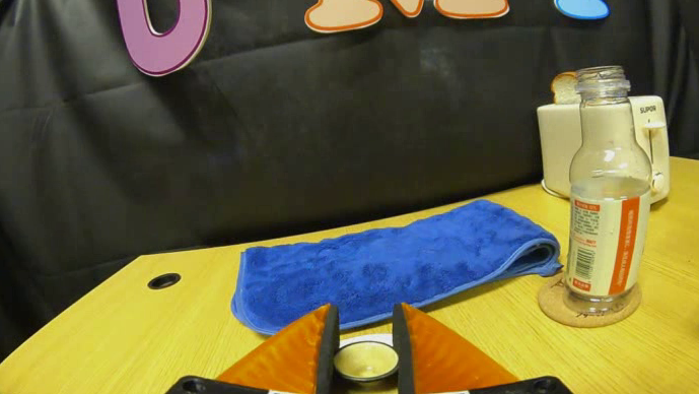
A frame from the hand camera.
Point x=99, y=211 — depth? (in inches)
18.5
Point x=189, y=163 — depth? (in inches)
18.7
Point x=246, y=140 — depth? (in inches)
18.5
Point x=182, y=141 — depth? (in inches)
18.2
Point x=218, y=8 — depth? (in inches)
15.5
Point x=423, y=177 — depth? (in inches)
19.8
